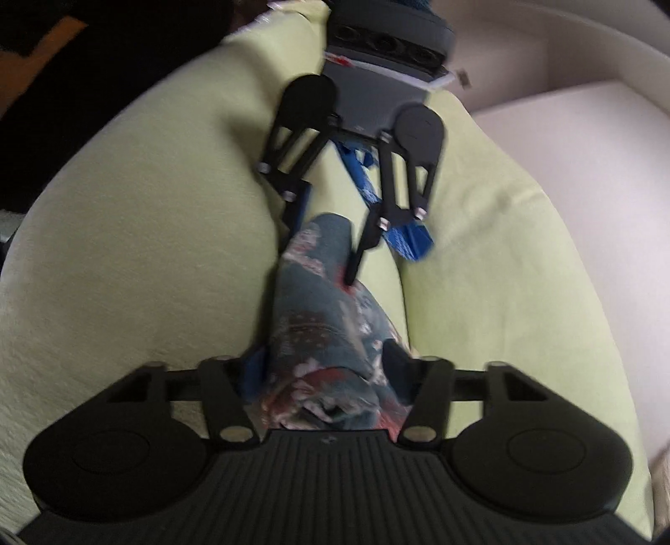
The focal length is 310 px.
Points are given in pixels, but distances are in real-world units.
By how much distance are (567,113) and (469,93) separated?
4.278 ft

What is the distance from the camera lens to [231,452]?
0.169 ft

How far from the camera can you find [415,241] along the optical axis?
2.420ft

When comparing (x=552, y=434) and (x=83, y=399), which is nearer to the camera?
(x=552, y=434)

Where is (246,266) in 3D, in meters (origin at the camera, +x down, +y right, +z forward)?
(-0.003, -0.052, 0.200)

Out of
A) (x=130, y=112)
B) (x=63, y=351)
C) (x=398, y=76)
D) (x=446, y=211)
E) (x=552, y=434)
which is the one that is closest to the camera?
(x=552, y=434)

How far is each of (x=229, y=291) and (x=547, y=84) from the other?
11.596ft

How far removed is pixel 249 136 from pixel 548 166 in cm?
152.2

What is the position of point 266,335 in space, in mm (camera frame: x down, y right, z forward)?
(41, -39, 197)

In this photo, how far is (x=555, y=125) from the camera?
1257 mm

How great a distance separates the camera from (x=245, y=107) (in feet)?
0.840

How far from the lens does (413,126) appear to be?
0.196m

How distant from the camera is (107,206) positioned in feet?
0.383

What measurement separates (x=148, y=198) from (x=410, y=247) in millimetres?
653

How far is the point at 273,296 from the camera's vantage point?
0.217 meters

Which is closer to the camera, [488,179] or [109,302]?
[109,302]

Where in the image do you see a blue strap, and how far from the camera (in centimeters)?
(413, 239), 73.9 centimeters

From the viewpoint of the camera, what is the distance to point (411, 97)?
19.2 cm
